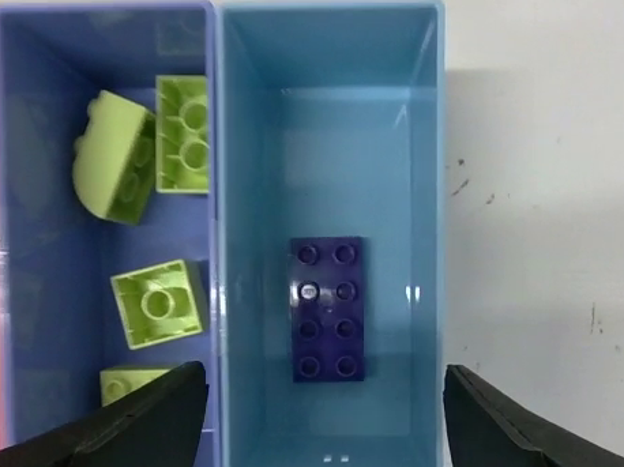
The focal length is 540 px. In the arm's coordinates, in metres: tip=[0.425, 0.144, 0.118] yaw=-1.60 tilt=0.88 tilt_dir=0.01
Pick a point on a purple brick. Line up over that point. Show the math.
Purple brick: at (326, 275)
Going straight down, the gripper lands at: (341, 354)
Error right in the image: about -0.007 m
Error up in the image: about 0.035 m
Image right, in the arm's axes = (cos(yaw), sin(yaw)) = (cos(-1.60), sin(-1.60)) = (-0.029, -1.000)
Image up, in the arm's axes = (-sin(yaw), cos(yaw)) = (1.000, -0.029)
Move = error right * image right + error up * image up = -0.007 * (-0.029, -1.000) + 0.035 * (1.000, -0.029) = (0.035, 0.006) m
New position = tip + move = (0.425, 0.144) + (0.035, 0.006) = (0.460, 0.150) m
Length of the move = sqrt(0.035^2 + 0.006^2) = 0.036 m
Lined up already (within 0.02 m)? 0.036 >= 0.02, so no
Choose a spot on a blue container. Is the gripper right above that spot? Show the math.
Blue container: at (333, 87)
Going straight down, the gripper lands at: (341, 354)
Error right in the image: about -0.004 m
Error up in the image: about 0.118 m
Image right, in the arm's axes = (cos(yaw), sin(yaw)) = (cos(-1.60), sin(-1.60)) = (-0.029, -1.000)
Image up, in the arm's axes = (-sin(yaw), cos(yaw)) = (1.000, -0.029)
Move = error right * image right + error up * image up = -0.004 * (-0.029, -1.000) + 0.118 * (1.000, -0.029) = (0.118, 0.001) m
New position = tip + move = (0.425, 0.144) + (0.118, 0.001) = (0.543, 0.145) m
Length of the move = sqrt(0.118^2 + 0.001^2) = 0.118 m
Lined up (within 0.02 m)? 0.118 >= 0.02, so no
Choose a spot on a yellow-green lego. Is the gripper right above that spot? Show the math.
Yellow-green lego: at (160, 298)
Going straight down, the gripper lands at: (341, 354)
Error right in the image: about -0.077 m
Error up in the image: about 0.025 m
Image right, in the arm's axes = (cos(yaw), sin(yaw)) = (cos(-1.60), sin(-1.60)) = (-0.029, -1.000)
Image up, in the arm's axes = (-sin(yaw), cos(yaw)) = (1.000, -0.029)
Move = error right * image right + error up * image up = -0.077 * (-0.029, -1.000) + 0.025 * (1.000, -0.029) = (0.027, 0.076) m
New position = tip + move = (0.425, 0.144) + (0.027, 0.076) = (0.452, 0.220) m
Length of the move = sqrt(0.027^2 + 0.076^2) = 0.081 m
Lined up (within 0.02 m)? 0.081 >= 0.02, so no
